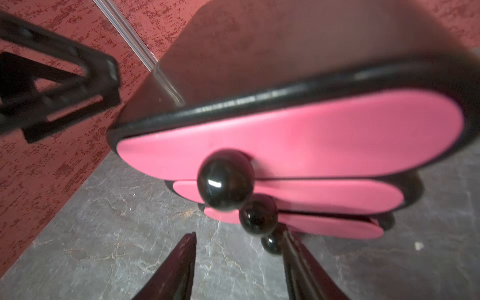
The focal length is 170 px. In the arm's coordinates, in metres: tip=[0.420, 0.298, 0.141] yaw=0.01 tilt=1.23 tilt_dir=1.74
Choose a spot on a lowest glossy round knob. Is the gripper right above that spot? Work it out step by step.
Lowest glossy round knob: pixel (271, 244)
Spot straight below the gripper: (284, 273)
Offset right in the picture ≈ 0.000 m
Offset up in the picture ≈ 0.018 m
Picture right, in the arm's axes = (cos(yaw), sin(yaw)) = (cos(0.01), sin(0.01)) = (1.000, 0.010)
Picture up, in the arm's axes = (-sin(yaw), cos(yaw)) = (-0.010, 1.000)
Move = offset right × picture right + offset up × picture up = 0.000 × (1.000, 0.010) + 0.018 × (-0.010, 1.000) = (0.000, 0.018) m
Goal = tip + move = (0.420, 0.298) + (0.000, 0.018) = (0.420, 0.316) m
Length of the move = √(0.000² + 0.018²) = 0.018 m
Lined up (within 0.02 m)? 0.018 < 0.02, so yes
